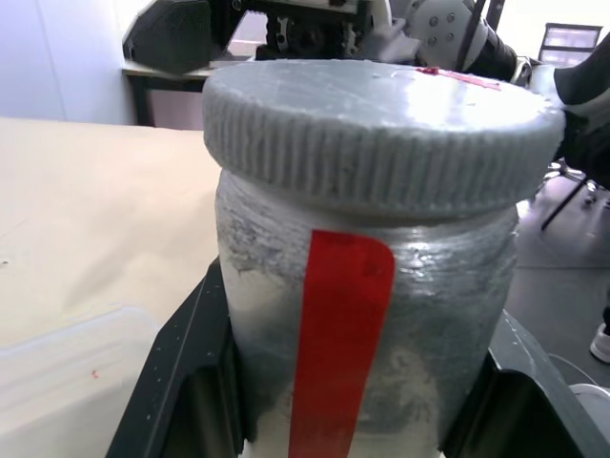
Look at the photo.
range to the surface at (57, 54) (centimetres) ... 86.4
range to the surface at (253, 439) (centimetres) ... 6.7
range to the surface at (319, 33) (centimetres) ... 16.1
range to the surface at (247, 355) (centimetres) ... 6.1
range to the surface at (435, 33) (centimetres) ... 22.7
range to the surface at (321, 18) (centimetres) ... 15.6
